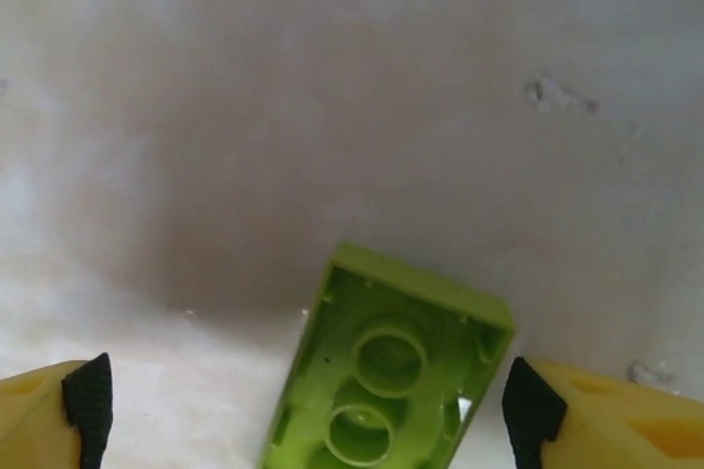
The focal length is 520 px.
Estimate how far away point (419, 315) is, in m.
0.09
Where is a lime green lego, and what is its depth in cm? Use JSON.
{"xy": [401, 352], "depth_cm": 9.2}
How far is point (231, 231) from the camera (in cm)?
10.4
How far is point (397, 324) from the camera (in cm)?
8.9
